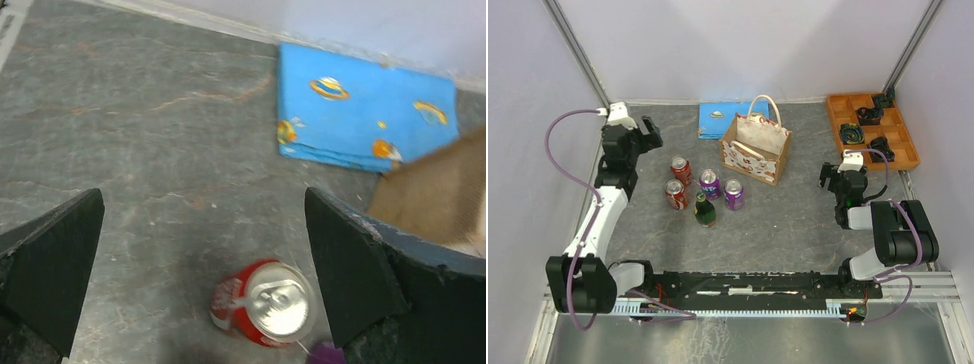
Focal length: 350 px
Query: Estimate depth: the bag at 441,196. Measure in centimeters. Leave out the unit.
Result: 33
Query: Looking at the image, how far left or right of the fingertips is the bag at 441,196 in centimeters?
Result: 23 to the right
